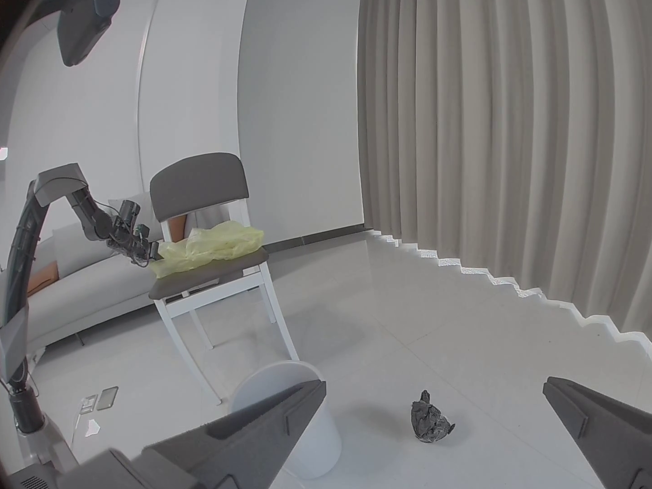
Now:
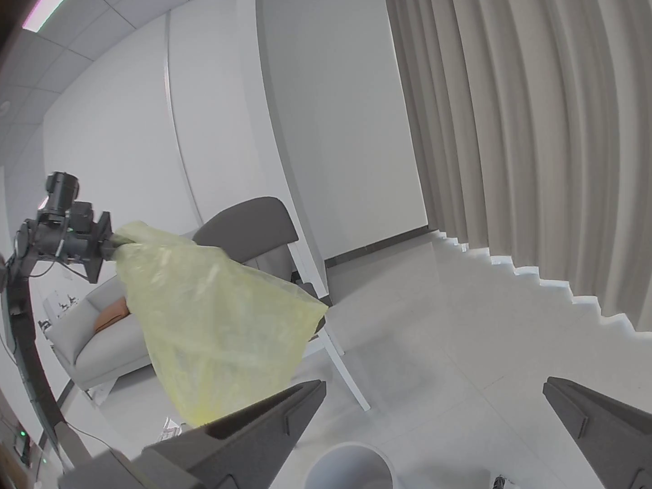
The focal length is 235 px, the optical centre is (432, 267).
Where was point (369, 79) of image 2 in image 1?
[329, 80]
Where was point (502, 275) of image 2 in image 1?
[429, 265]
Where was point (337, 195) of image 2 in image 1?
[281, 184]
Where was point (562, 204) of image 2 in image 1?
[482, 199]
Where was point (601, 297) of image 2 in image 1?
[517, 276]
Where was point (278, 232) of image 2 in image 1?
[232, 186]
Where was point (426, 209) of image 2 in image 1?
[363, 208]
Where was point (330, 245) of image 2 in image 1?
[269, 231]
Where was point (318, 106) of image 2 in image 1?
[278, 96]
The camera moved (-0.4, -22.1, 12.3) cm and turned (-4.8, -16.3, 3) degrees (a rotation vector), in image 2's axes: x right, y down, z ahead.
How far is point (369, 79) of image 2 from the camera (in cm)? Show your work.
In image 1: (329, 80)
Lens distortion: too large to triangulate
Estimated depth ≈ 173.2 cm
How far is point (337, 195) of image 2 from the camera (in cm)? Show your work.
In image 1: (281, 184)
Lens distortion: too large to triangulate
Estimated depth ≈ 196.7 cm
